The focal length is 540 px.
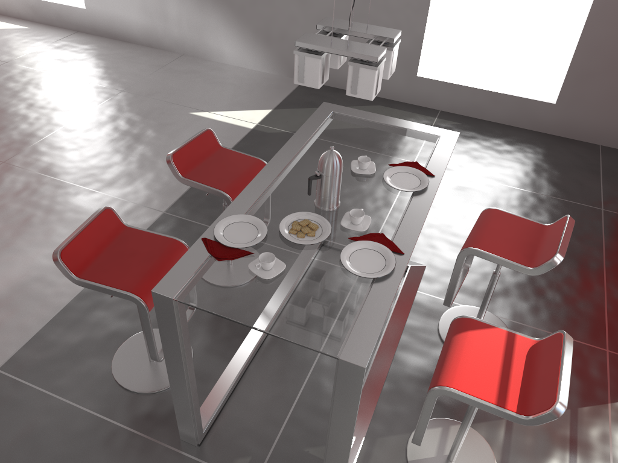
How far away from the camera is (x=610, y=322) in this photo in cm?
324

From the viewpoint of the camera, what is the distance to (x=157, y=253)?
2429 millimetres

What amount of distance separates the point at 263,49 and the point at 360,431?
436cm

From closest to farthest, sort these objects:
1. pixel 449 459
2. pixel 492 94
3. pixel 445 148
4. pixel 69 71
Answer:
pixel 449 459 → pixel 445 148 → pixel 492 94 → pixel 69 71

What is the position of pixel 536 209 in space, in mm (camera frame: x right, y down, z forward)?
(1753, -170, 4119)

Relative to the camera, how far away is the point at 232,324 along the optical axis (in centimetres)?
309

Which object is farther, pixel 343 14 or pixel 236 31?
pixel 236 31

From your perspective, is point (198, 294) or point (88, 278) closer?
point (198, 294)

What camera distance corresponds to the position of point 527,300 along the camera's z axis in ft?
11.0

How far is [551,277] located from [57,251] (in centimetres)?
295

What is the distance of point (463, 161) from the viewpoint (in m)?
4.61

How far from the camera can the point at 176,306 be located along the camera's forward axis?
1.91 metres

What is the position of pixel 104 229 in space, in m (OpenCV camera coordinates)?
(-0.94, -0.01, 2.47)

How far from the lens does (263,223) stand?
219cm

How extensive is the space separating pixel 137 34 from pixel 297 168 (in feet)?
15.2

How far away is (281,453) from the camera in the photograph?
8.20 feet

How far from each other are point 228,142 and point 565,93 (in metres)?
3.05

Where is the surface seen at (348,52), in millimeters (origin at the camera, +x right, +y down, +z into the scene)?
(132, -600, 1788)

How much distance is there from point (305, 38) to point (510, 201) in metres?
2.85

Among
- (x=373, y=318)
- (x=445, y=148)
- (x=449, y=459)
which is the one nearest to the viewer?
(x=373, y=318)

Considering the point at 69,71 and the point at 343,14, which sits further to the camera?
the point at 69,71

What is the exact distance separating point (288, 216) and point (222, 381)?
1.04 metres

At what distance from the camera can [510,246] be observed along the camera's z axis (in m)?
2.59
